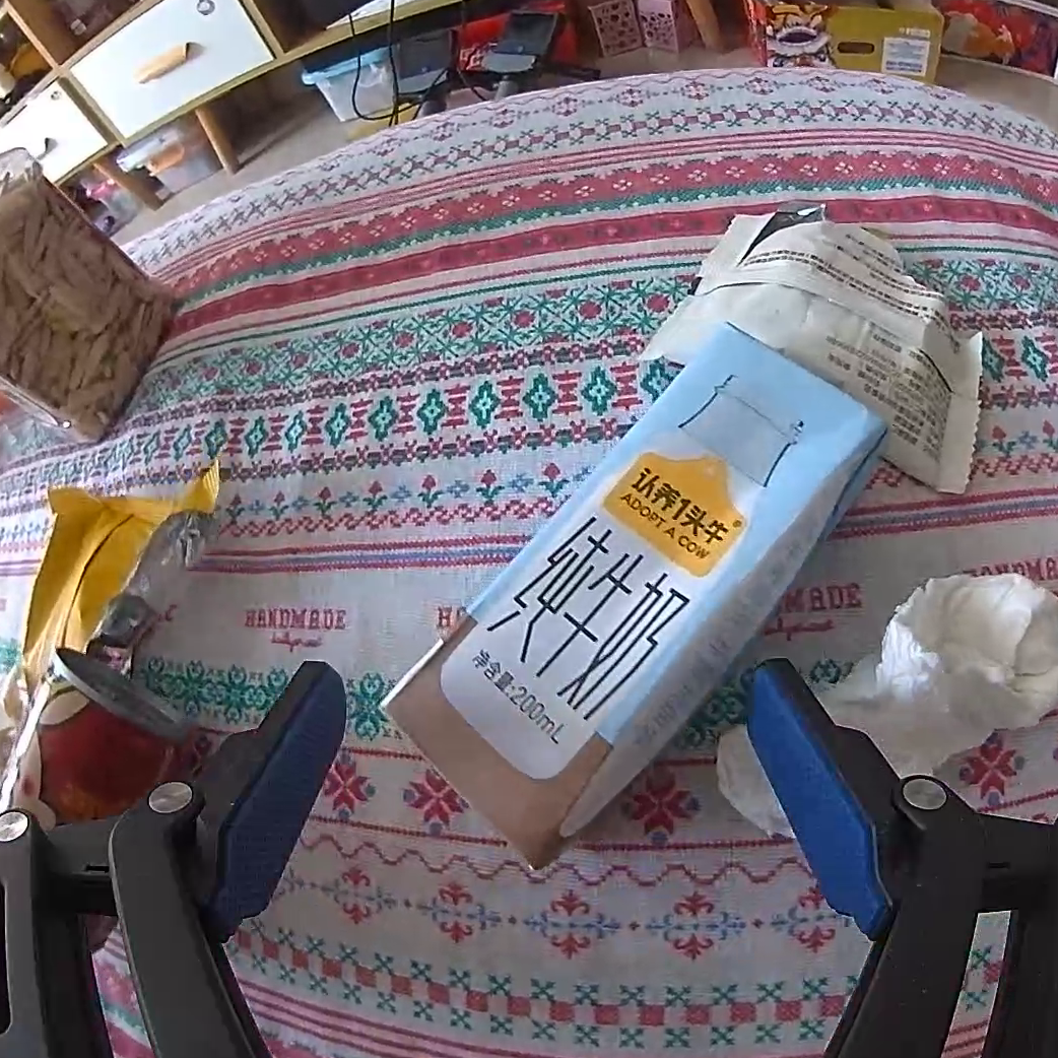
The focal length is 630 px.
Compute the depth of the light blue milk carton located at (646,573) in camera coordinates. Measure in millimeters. The estimated depth of the light blue milk carton located at (646,573) from the camera is 121 millimeters.
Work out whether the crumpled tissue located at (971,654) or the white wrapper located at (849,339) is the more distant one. Between the crumpled tissue located at (971,654) and the white wrapper located at (849,339), the one lying at greater depth is the white wrapper.
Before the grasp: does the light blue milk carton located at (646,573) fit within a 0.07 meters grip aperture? yep
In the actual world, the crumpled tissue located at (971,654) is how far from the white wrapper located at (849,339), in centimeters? The distance from the crumpled tissue located at (971,654) to the white wrapper located at (849,339) is 8.7 centimeters.
